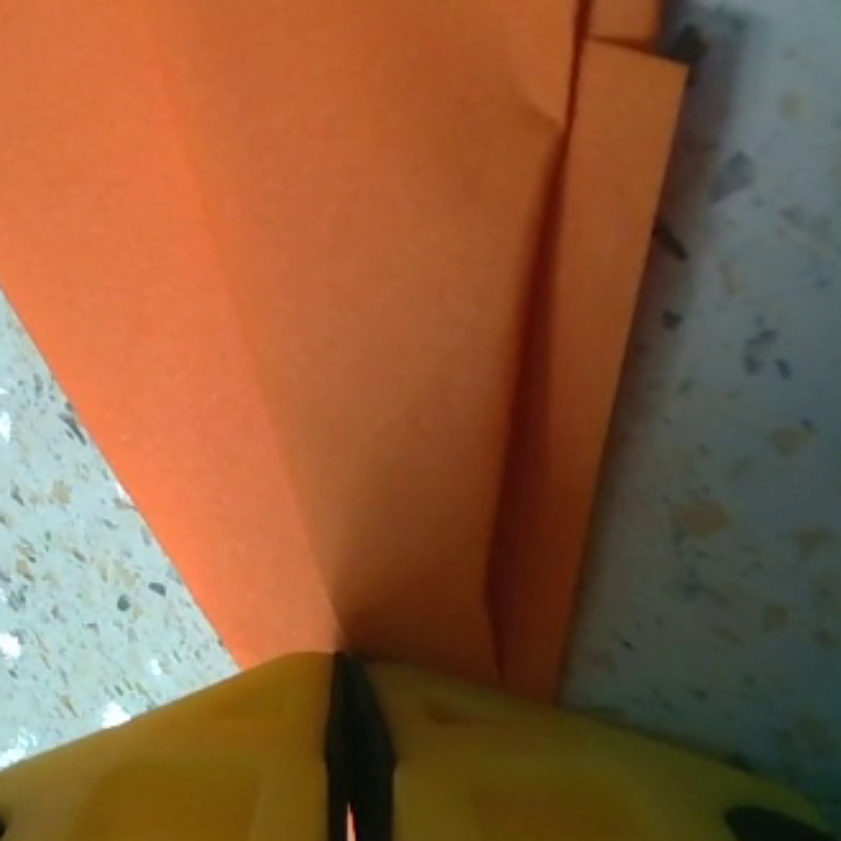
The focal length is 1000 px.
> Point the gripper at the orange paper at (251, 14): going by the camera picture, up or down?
up
